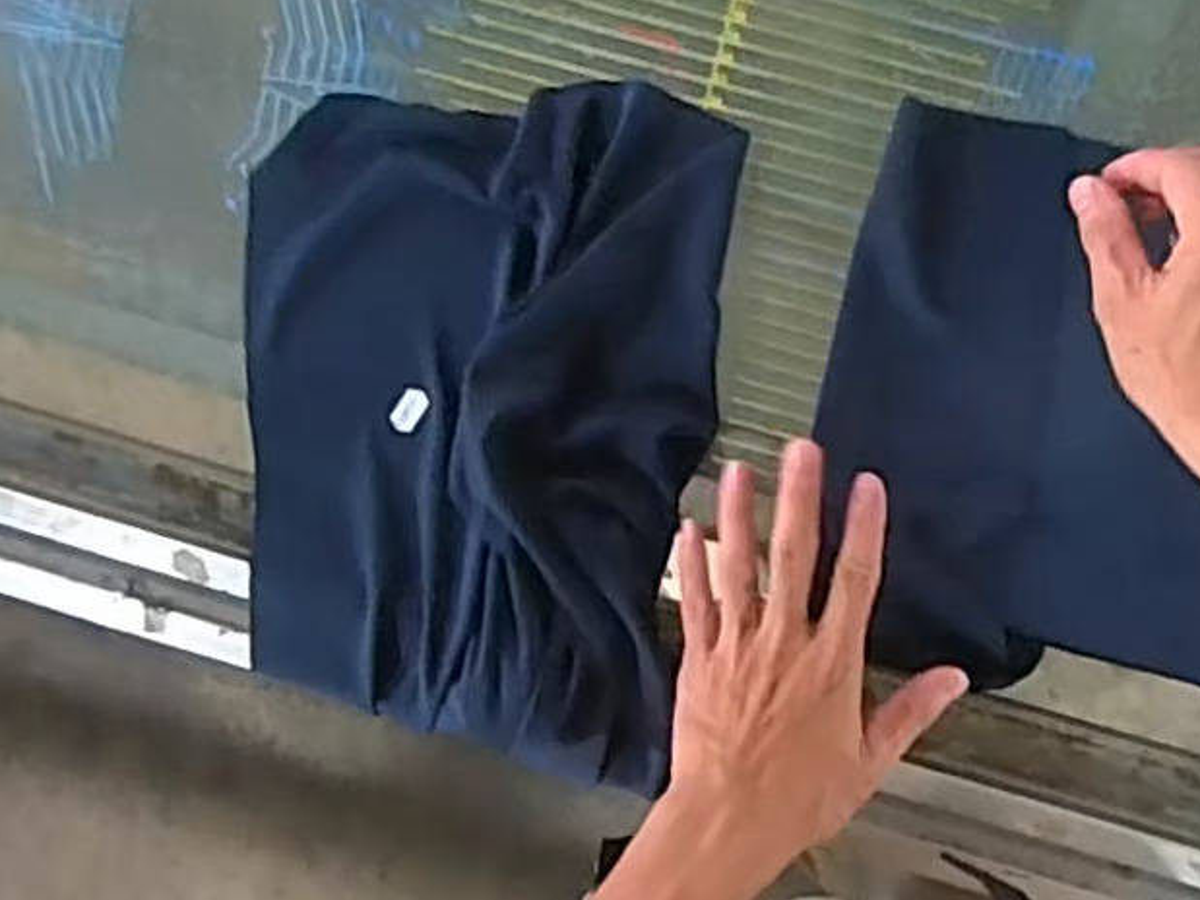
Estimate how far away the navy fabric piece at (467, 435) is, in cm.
58.8
